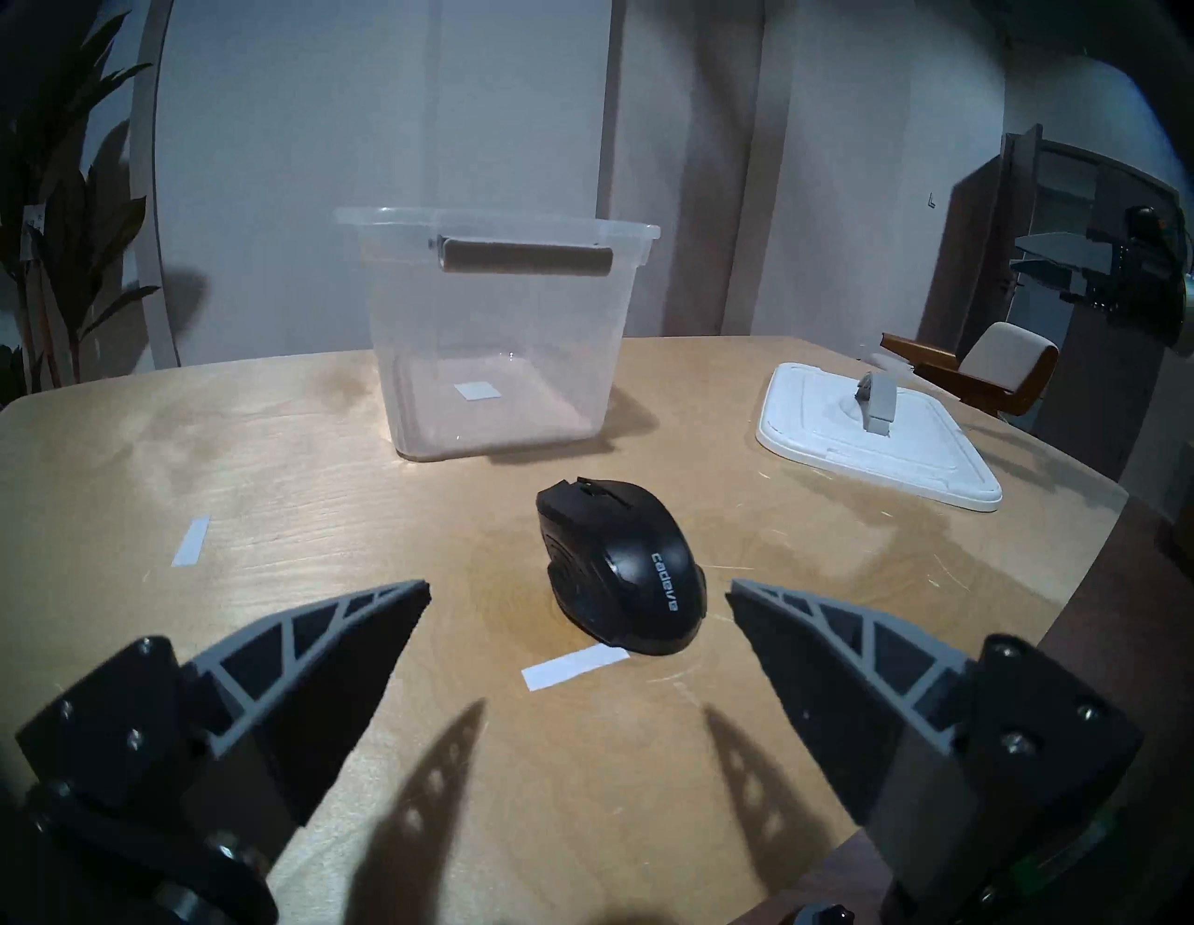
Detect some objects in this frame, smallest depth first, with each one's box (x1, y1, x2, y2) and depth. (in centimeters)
- white tape strip: [522, 644, 629, 691], 17.9 cm
- black computer mouse: [536, 478, 706, 655], 19.1 cm
- white tape strip: [172, 516, 210, 567], 21.0 cm
- white plastic lid: [333, 207, 660, 245], 23.6 cm
- clear plastic storage box: [335, 208, 659, 460], 28.4 cm
- white plastic lid: [757, 363, 1002, 511], 42.7 cm
- wooden chair: [881, 322, 1059, 416], 182.7 cm

